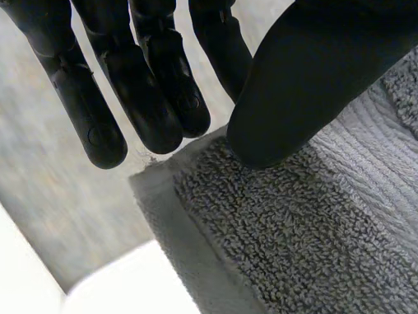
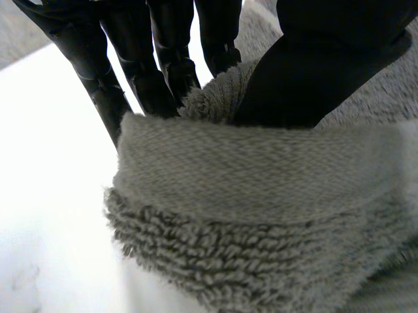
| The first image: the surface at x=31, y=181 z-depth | 61.6 cm. |
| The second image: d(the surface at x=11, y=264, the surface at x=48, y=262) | 3.0 cm. |
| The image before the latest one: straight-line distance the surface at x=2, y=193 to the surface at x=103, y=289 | 26.8 cm. |
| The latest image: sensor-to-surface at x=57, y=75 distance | 38.4 cm. |
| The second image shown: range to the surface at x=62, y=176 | 20.9 cm. |
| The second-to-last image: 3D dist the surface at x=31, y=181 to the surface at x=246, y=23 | 53.4 cm. |
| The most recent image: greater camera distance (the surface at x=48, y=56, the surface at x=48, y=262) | The surface at x=48, y=56. |
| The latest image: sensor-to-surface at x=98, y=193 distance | 18.2 cm. |
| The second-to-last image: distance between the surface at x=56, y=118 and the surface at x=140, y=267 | 32.5 cm. |
